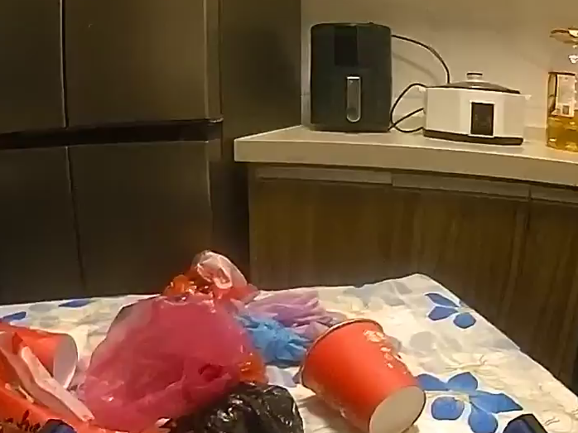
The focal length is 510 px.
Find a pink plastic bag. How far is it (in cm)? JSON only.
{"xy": [172, 353], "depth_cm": 32.1}
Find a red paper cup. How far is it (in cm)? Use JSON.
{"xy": [356, 372], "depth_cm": 37.1}
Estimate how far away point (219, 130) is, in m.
1.023
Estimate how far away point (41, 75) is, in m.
1.029
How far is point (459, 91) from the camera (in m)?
1.138
